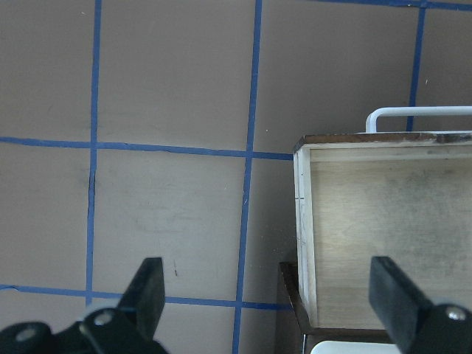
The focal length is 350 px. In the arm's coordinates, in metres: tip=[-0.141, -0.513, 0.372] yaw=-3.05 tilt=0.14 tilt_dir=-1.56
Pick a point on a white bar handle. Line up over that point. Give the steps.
White bar handle: at (453, 110)
Where the gripper would land: (252, 184)
Gap right in the image ≈ 0.229 m
Gap up in the image ≈ 0.093 m
Image right, in the arm's axes = (cos(yaw), sin(yaw)) = (cos(-3.05), sin(-3.05)) = (-0.996, -0.091)
Image up, in the arm's axes = (-sin(yaw), cos(yaw)) = (0.091, -0.996)
Move = gap right × image right + gap up × image up = 0.229 × (-0.996, -0.091) + 0.093 × (0.091, -0.996) = (-0.220, -0.113) m
Target = tip + move = (-0.141, -0.513) + (-0.220, -0.113) = (-0.361, -0.626) m
Length of the move = √((-0.220)² + (-0.113)²) = 0.247 m
Already lined up (within 0.02 m)? 0.247 ≥ 0.02, so no
